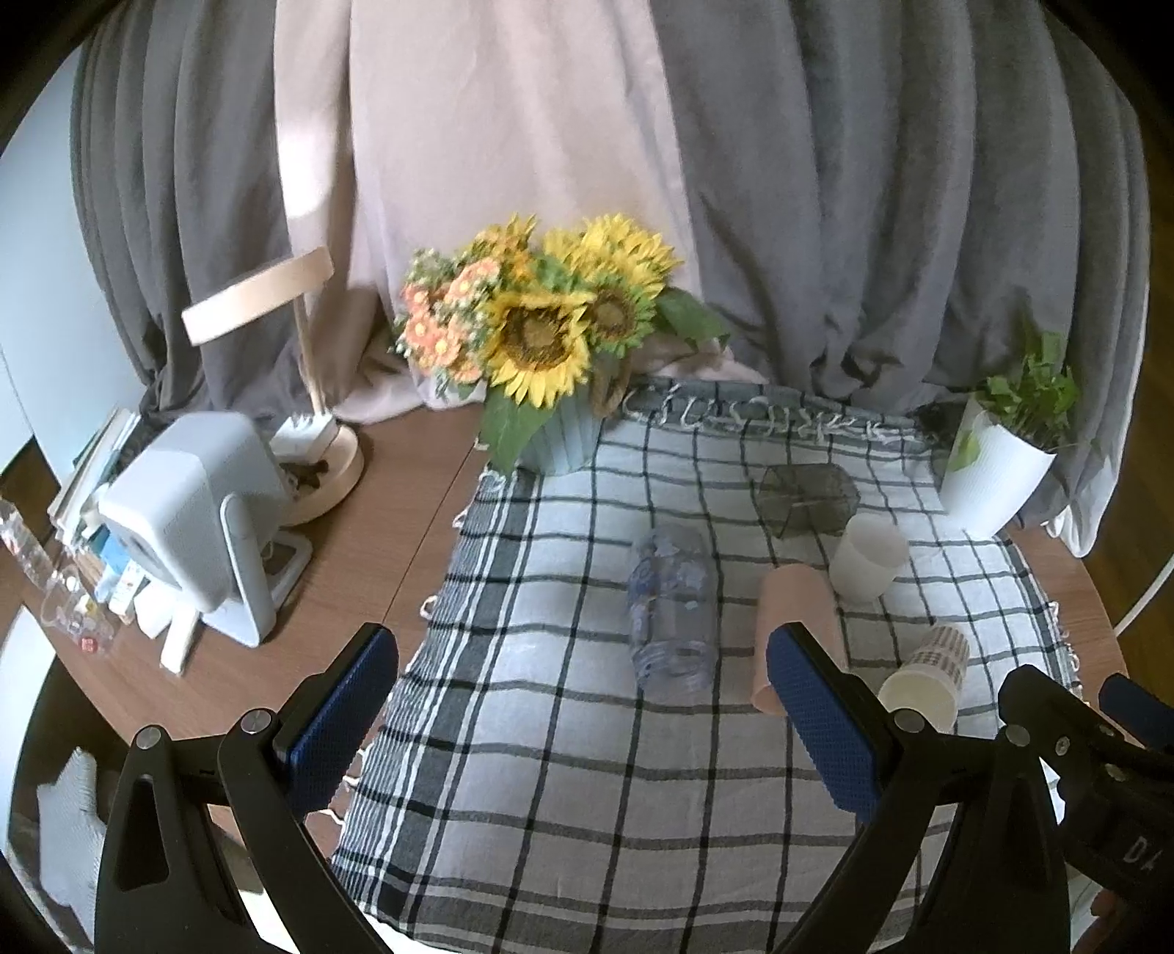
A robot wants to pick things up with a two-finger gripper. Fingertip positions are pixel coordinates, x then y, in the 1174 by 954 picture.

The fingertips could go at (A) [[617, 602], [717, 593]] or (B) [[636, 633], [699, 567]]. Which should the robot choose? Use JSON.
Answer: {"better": "A", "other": "too_narrow"}

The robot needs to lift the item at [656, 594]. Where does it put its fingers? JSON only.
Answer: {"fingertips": [[617, 600], [721, 596]]}

